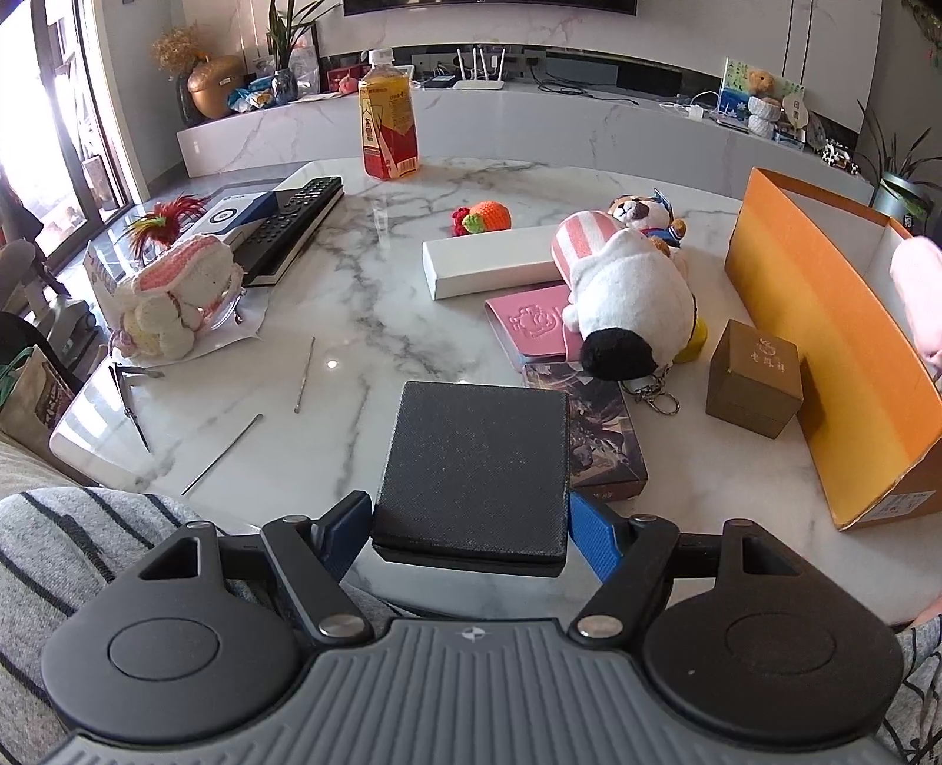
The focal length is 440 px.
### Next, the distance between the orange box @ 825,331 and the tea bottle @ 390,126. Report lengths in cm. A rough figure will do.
I get 50cm.

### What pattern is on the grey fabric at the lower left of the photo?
Dark stripes

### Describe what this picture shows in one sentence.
A gripper holds a black square box over a marble-patterned table scattered with plush toys, boxes, a remote control and a bottle, in a room with a long console along the far wall.

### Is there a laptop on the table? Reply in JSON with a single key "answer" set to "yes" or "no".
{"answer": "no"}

